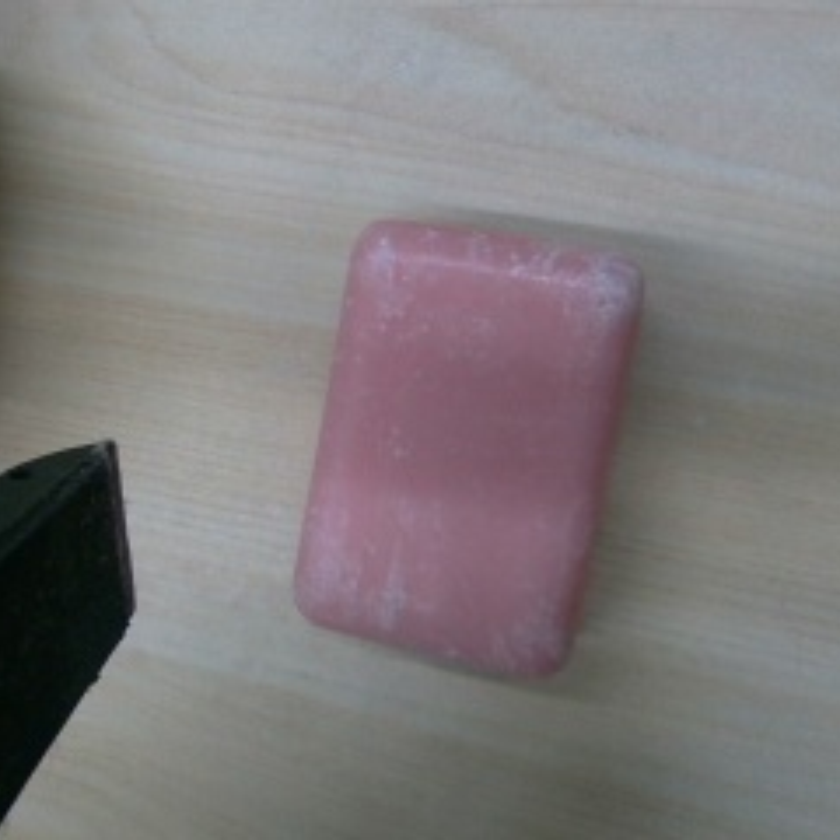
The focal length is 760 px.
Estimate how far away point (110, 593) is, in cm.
8.8
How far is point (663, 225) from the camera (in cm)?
15.3
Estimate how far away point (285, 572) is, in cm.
17.1
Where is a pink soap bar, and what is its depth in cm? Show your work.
Location: (488, 316)
Opposite edges: (425, 651), (505, 235)
Span in pixels = sqrt((505 - 425)^2 + (651 - 235)^2) = 424 px
Actual span ≈ 7.5 cm
Distance = focal length * actual span / span in pixels = 760 * 7.5 / 424 = 13.4 cm
